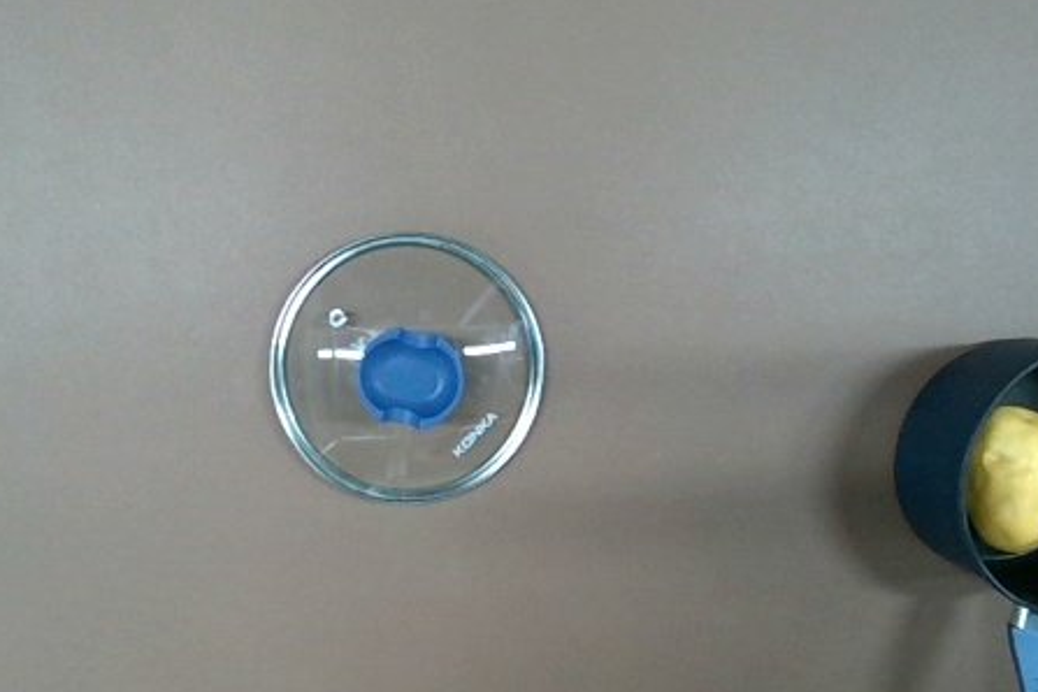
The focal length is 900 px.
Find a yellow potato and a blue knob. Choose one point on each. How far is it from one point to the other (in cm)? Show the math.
Yellow potato: pixel (1020, 486), depth ≈ 54.8 cm
Blue knob: pixel (412, 377), depth ≈ 51.7 cm
Gap across the image ≈ 37.8 cm
Depth gap = 54.8 − 51.7 = 3.1 cm
Straight-line distance = √(gap across the image² + depth gap²) = √(37.8² + 3.1²) = 37.9 cm
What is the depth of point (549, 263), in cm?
57.0
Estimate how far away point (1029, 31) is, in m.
0.561
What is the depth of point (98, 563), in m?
0.587
